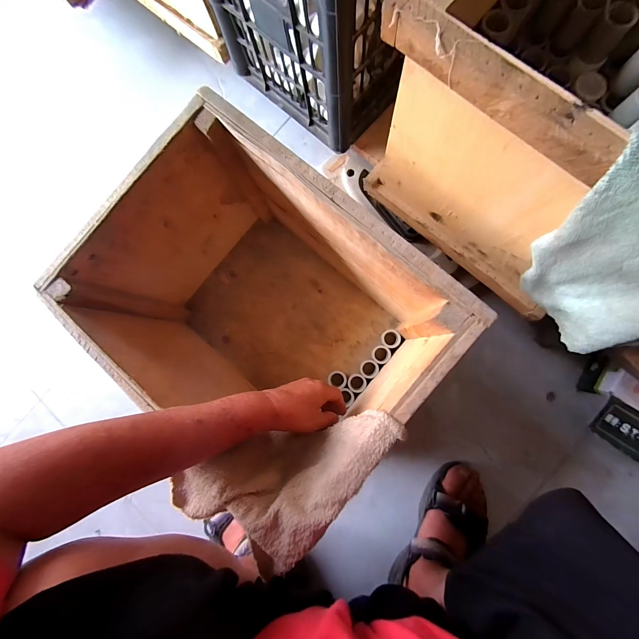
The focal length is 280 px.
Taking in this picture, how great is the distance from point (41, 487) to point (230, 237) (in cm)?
43.1

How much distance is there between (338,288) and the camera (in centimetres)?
53.6

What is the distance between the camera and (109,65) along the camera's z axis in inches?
25.05

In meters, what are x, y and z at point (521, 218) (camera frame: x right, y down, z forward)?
(0.209, -0.105, 0.292)

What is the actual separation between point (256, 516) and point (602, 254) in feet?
1.22

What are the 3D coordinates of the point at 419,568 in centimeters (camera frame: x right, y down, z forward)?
(14.3, 35.7, 40.4)

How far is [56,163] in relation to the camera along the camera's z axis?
592 millimetres

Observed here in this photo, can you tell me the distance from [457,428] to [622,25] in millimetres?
549

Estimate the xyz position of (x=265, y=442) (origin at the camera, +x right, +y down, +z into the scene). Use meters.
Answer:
(-0.063, 0.144, 0.328)

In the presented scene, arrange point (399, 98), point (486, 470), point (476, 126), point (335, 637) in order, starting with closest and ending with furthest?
point (335, 637) → point (476, 126) → point (399, 98) → point (486, 470)

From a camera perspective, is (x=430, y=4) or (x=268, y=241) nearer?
(x=430, y=4)

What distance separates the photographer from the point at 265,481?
293 mm

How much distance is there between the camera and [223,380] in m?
0.48

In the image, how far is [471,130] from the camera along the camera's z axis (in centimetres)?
25.2

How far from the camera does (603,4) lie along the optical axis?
11.45 inches

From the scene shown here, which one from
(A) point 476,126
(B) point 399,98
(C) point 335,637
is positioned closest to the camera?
(C) point 335,637

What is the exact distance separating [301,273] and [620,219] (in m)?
0.43

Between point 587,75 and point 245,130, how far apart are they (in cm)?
40.3

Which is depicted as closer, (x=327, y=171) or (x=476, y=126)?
(x=476, y=126)

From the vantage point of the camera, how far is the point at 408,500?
500 millimetres

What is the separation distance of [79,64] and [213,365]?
74.4 centimetres

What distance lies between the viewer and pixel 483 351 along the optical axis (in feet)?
1.67
